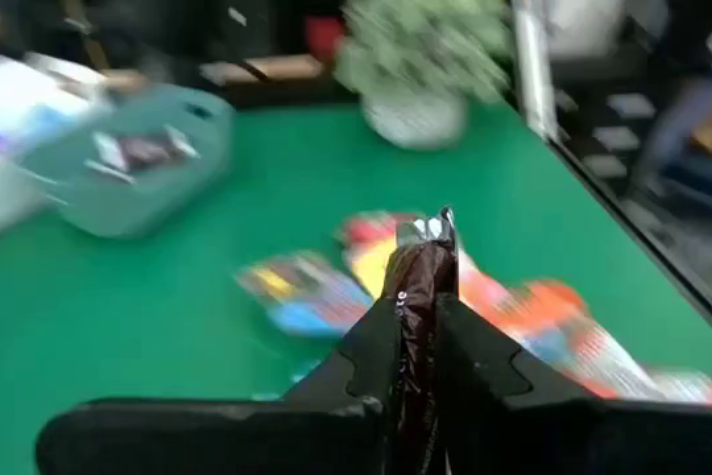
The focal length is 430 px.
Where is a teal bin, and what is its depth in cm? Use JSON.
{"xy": [112, 209], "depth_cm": 30.3}
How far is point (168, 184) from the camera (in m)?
0.330
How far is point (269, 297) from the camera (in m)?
0.251
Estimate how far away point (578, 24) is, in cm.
263.6
